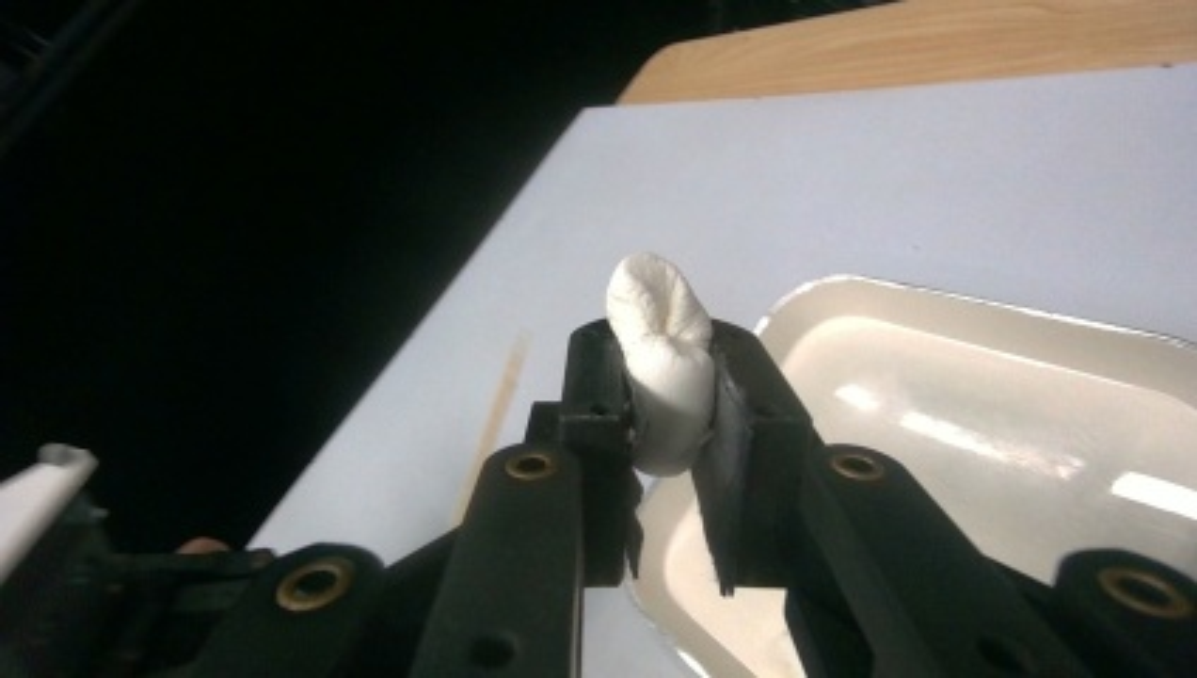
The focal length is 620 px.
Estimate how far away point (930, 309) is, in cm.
21.8
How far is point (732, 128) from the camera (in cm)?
38.3
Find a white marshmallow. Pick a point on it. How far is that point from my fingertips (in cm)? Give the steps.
Where the fingertips would meet: pixel (646, 374), depth ≈ 11.2 cm
White marshmallow: pixel (656, 320), depth ≈ 10.2 cm
Ahead = object depth - fingertip depth = 10.2 - 11.2 = -1.0 cm
Right of the fingertips ≈ 0.1 cm
Down from the fingertips ≈ -0.9 cm
Total distance = sqrt(ahead^2 + right^2 + down^2) = sqrt((-1.0)^2 + 0.1^2 + (-0.9)^2) = 1.3 cm
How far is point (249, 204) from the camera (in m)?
0.891
